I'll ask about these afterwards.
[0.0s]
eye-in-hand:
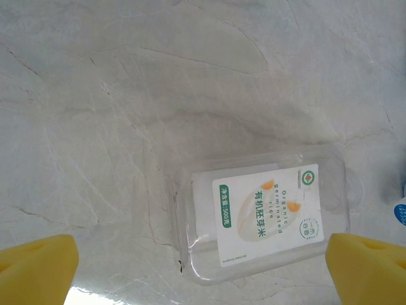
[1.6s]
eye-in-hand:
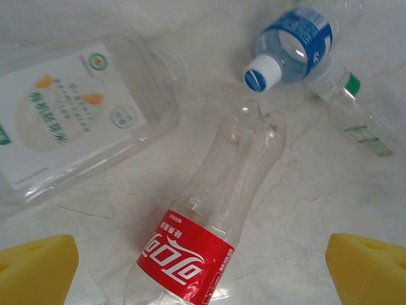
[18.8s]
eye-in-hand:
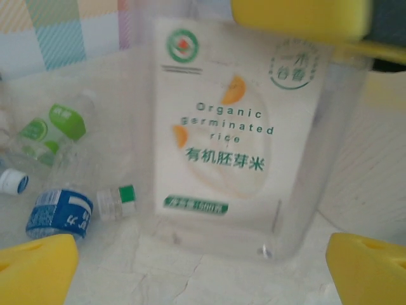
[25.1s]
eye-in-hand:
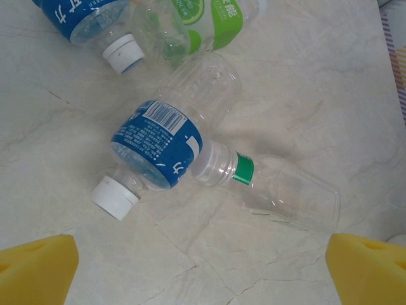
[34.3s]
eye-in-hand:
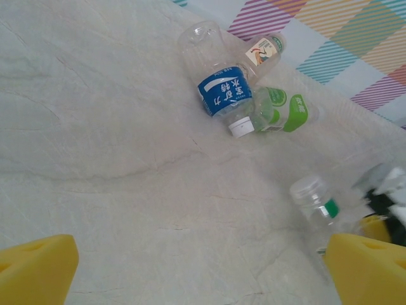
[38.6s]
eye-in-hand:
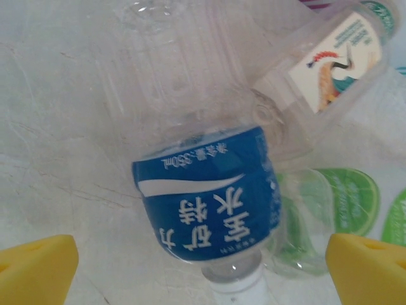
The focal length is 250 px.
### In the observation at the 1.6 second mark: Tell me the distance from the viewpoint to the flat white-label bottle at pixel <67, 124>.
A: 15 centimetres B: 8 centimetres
A

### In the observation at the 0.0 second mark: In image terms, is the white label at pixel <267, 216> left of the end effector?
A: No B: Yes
A

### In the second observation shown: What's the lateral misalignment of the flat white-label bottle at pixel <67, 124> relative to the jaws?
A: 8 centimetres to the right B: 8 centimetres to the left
B

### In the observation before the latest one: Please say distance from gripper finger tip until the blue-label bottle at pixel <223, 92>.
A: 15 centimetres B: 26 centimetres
B

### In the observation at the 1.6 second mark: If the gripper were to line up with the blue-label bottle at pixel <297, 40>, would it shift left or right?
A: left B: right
B

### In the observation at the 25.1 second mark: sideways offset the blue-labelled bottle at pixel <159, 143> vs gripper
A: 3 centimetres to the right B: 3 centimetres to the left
B

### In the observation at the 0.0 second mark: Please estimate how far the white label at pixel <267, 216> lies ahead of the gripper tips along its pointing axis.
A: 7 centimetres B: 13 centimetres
A

